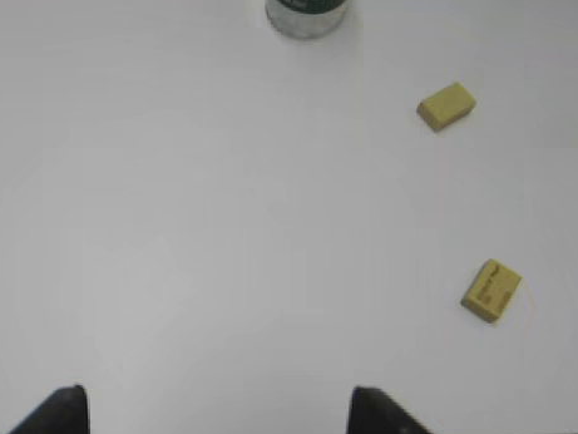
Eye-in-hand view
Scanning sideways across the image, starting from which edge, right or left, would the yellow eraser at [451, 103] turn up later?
left

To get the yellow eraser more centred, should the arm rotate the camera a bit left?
no

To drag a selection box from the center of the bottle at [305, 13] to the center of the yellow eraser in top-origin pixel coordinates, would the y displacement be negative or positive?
positive

